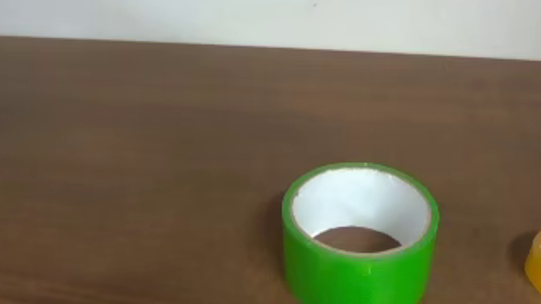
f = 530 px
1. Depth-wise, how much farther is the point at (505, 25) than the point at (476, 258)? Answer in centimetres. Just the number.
23.6
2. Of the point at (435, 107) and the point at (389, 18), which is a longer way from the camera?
point at (389, 18)
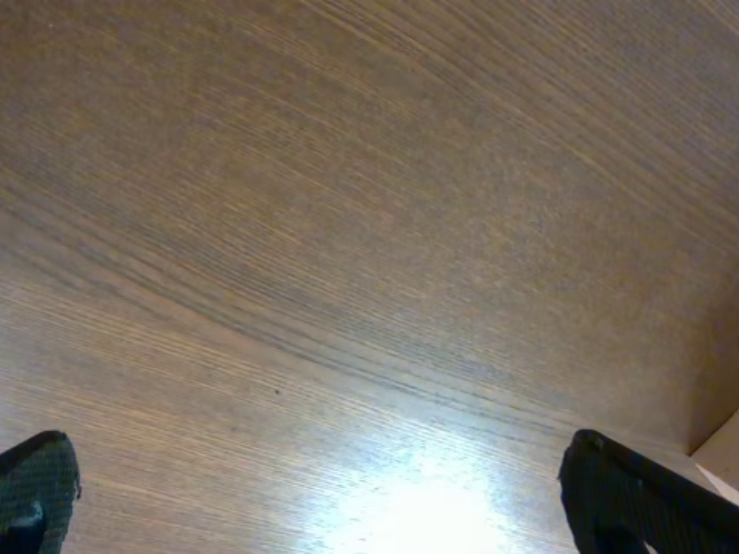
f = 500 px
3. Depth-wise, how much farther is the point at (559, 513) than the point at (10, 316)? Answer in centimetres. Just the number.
13.9
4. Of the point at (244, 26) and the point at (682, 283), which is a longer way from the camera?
point at (682, 283)
